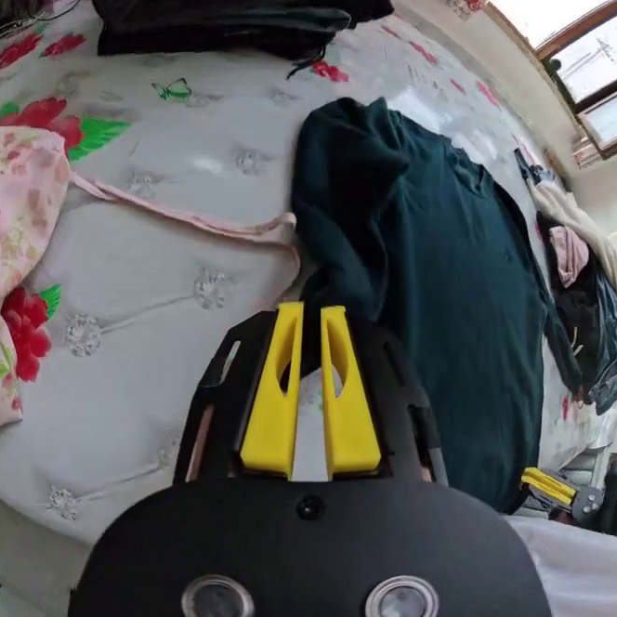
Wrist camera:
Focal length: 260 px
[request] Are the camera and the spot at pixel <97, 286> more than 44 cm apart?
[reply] no
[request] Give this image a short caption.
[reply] Gripper reaching for laid-out clothing
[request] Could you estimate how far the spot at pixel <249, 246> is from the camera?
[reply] 24.3 cm
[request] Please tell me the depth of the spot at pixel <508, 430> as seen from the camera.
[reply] 34.3 cm
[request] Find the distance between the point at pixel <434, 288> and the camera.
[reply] 32.4 cm
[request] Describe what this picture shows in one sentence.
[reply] A black gripper with yellow fingers reaches toward a dark green long-sleeved top laid out on a pale, flower-patterned surface, with other clothes and a second yellow-fingered gripper around it.
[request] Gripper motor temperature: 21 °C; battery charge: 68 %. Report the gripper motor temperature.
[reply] 21 °C
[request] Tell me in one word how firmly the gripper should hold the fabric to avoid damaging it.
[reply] Gently
